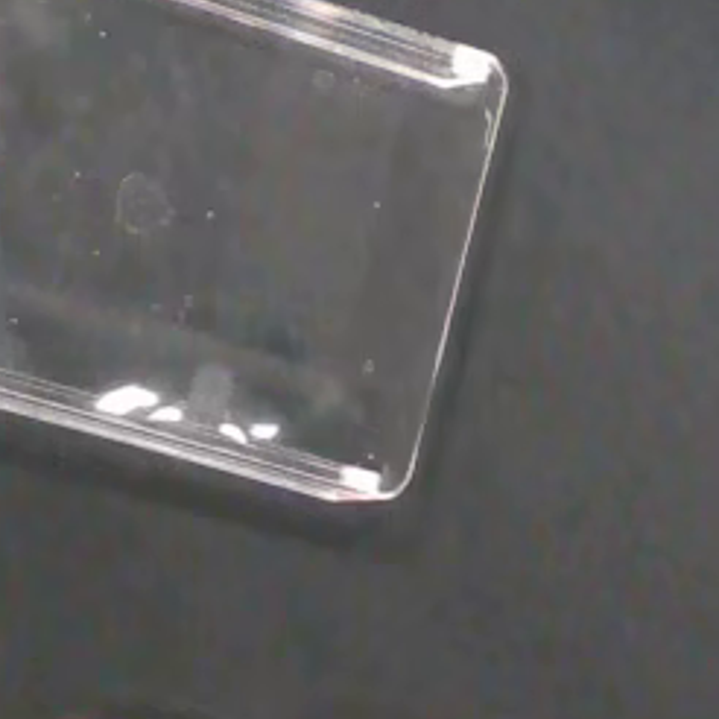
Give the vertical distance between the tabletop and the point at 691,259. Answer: 0.0 in
